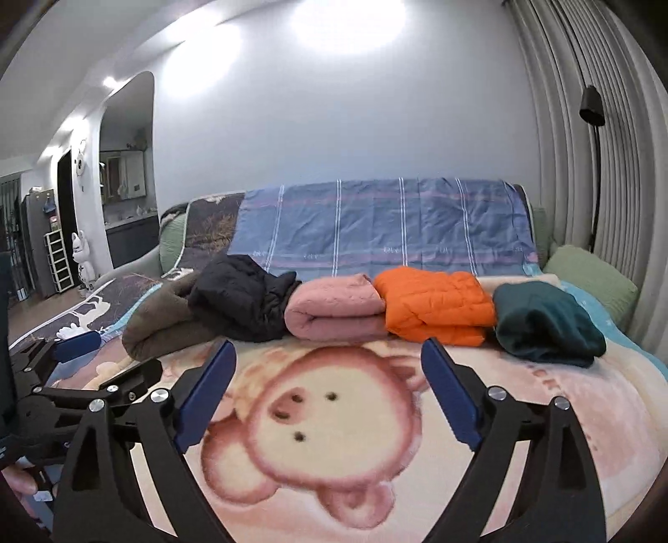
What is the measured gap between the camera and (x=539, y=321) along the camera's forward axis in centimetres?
33.6

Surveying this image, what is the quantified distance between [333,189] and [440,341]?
3.229 ft

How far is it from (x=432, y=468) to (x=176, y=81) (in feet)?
8.06

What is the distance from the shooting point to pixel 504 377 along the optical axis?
327 millimetres

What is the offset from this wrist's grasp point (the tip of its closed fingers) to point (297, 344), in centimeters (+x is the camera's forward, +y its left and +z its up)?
(37.4, 6.9, -11.1)

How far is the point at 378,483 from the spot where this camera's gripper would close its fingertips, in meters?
0.23

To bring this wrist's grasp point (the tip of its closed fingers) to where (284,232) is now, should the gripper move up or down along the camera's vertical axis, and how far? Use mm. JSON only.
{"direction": "up", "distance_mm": 224}

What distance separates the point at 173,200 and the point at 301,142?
108.0 cm

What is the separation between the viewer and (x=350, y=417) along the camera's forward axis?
32.2cm

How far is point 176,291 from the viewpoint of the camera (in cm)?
53.7

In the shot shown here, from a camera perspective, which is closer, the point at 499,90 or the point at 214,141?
the point at 499,90

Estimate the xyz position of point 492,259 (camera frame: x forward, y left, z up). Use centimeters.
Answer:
(98.5, -71.7, 5.3)

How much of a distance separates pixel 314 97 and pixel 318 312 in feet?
4.37

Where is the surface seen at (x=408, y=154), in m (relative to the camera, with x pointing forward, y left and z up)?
(1.259, -0.422, 0.638)

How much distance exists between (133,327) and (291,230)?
87.4cm

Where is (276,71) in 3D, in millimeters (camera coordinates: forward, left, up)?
(1230, 340, 1254)

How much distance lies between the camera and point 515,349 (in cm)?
36.1

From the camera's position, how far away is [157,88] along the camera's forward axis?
1.38m

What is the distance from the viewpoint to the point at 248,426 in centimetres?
31.0

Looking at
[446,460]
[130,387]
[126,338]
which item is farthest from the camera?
[126,338]

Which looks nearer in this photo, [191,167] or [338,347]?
[338,347]

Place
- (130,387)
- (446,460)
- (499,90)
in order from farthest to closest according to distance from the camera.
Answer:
(499,90)
(446,460)
(130,387)

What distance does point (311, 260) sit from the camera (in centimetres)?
116.7

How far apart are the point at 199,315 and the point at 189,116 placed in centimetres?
171.9

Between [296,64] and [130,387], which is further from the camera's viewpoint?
[296,64]

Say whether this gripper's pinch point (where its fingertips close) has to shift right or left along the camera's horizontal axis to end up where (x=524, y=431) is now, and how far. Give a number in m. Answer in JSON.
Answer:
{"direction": "right", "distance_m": 0.069}

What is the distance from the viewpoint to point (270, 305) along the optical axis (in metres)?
0.55
